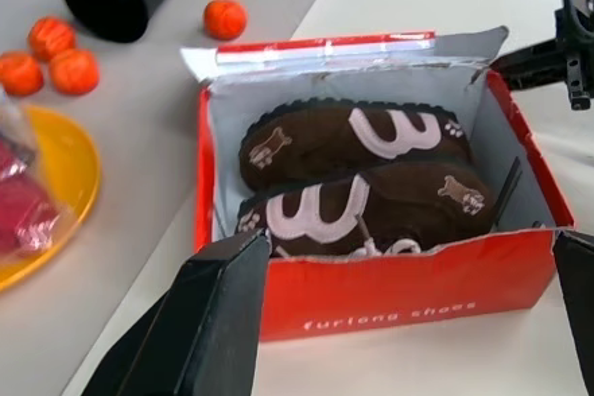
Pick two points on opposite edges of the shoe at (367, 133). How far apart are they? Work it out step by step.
Real size ≈ 15.1 cm
Edge pixels: (240, 151), (457, 121)
Size in pixels = √((457 − 240)² + (151 − 121)²) = 219 px
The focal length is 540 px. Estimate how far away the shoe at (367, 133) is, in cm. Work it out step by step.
Distance from the camera = focal length × real size / size in pixels = 540 × 15.1 / 219 = 37.2 cm
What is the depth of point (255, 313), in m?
0.089
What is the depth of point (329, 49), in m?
0.407
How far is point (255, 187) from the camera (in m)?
0.368
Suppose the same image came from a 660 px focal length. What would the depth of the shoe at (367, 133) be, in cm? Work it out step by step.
Distance from the camera = focal length × real size / size in pixels = 660 × 15.1 / 219 = 45.5 cm
